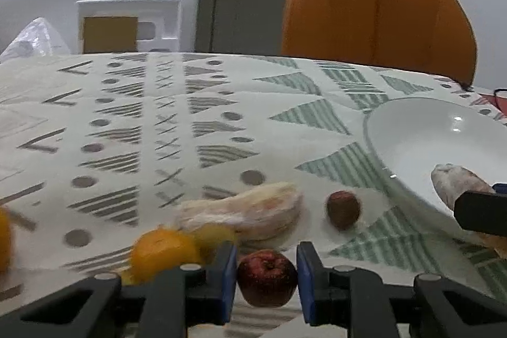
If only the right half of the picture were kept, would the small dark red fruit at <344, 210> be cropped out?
no

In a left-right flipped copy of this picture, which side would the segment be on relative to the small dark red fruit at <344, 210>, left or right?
left

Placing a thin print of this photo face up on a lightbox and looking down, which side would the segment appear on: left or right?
right

